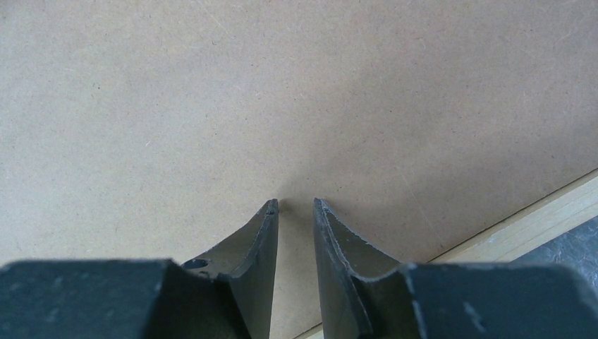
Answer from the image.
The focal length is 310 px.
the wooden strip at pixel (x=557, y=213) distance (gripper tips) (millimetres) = 121
